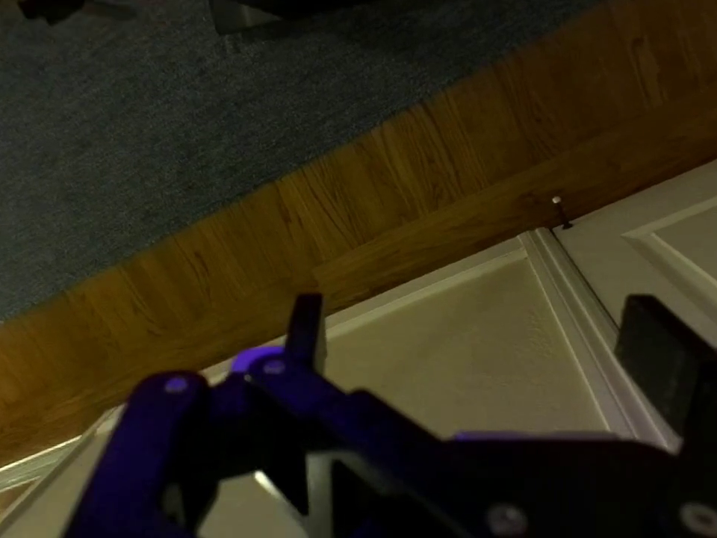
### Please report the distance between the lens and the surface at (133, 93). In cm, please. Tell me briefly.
The range from the camera to the surface at (133, 93) is 138.7 cm.

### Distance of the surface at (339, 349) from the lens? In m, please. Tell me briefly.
In camera coordinates, the surface at (339, 349) has a depth of 1.274 m.

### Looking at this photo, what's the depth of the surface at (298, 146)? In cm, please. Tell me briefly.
The surface at (298, 146) has a depth from the camera of 137.1 cm.

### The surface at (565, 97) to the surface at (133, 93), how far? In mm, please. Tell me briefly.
The estimated distance from the surface at (133, 93) to the surface at (565, 97) is 1046 mm.

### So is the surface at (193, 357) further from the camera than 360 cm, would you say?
No.

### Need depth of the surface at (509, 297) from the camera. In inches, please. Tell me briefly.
The depth of the surface at (509, 297) is 42.4 in.

